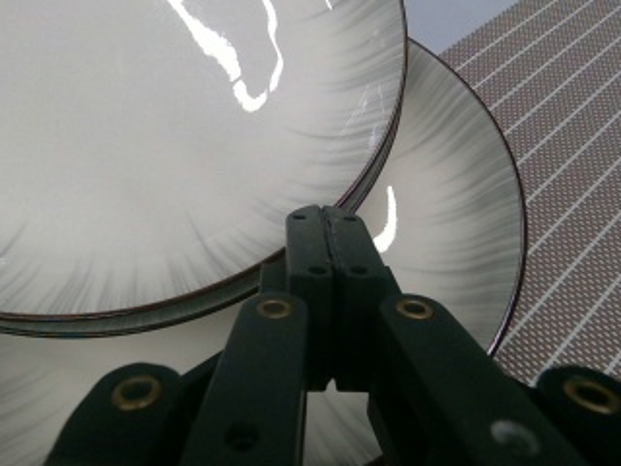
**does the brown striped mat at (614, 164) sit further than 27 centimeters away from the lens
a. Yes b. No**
b.

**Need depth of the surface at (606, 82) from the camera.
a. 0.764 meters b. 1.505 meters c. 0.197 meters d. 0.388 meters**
c.

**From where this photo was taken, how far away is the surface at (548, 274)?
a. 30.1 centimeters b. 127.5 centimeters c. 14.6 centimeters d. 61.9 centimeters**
c.

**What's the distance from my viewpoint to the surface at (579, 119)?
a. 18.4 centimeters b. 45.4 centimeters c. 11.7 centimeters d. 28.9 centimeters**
a.

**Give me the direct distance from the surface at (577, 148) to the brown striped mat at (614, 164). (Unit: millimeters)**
14 millimeters

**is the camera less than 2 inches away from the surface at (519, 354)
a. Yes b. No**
b.

